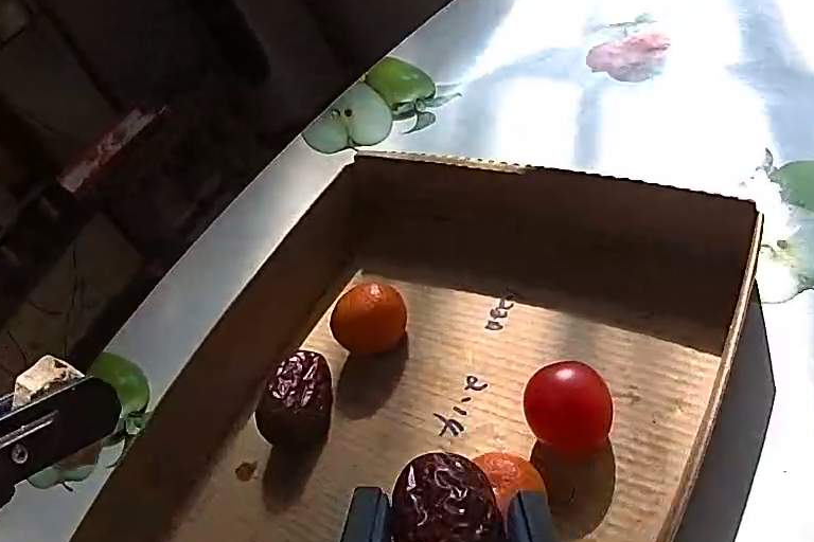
the depth move for the dark red date seen at (447,526) to reach the tangerine seen at (371,317), relative to the camera, is farther
Along the image's vertical axis, the tangerine seen at (371,317) is displaced from the dark red date seen at (447,526) in this direction: up.
